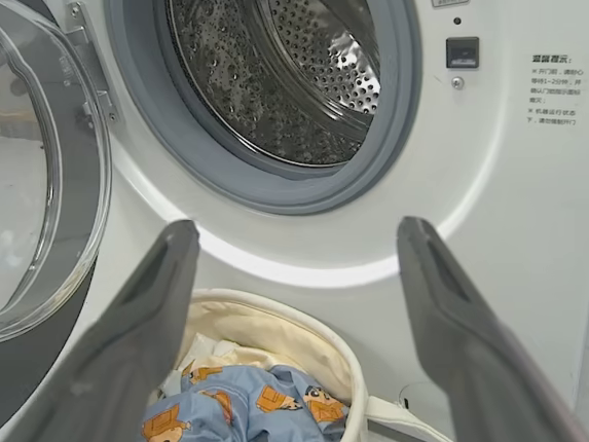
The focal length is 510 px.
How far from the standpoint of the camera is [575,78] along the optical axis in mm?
304

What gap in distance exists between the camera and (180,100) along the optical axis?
0.575m

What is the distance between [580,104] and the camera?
31.2cm

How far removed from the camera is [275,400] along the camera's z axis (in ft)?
1.742

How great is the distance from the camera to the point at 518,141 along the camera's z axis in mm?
347

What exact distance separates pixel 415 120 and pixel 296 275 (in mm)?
237

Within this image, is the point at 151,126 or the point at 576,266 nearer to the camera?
the point at 576,266

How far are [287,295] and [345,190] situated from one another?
161mm

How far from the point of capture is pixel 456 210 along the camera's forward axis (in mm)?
417

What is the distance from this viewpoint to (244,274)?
0.602 meters

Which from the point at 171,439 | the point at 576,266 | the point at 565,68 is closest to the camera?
the point at 565,68

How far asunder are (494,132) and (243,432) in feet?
1.159

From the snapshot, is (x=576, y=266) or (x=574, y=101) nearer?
(x=574, y=101)

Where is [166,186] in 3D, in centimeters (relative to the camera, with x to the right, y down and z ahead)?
(-15.7, -4.2, 62.1)

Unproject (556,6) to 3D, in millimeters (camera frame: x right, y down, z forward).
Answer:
(157, -127, 287)

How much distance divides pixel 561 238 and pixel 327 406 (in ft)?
0.907

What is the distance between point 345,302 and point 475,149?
22.3 centimetres

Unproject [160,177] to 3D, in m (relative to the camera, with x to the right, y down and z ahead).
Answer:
(-0.163, -0.053, 0.617)

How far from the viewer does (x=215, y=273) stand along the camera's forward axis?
0.632 metres

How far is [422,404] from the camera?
55.3 centimetres

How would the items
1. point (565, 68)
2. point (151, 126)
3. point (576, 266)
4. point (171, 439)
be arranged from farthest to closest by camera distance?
point (151, 126)
point (171, 439)
point (576, 266)
point (565, 68)

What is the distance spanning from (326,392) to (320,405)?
33 mm
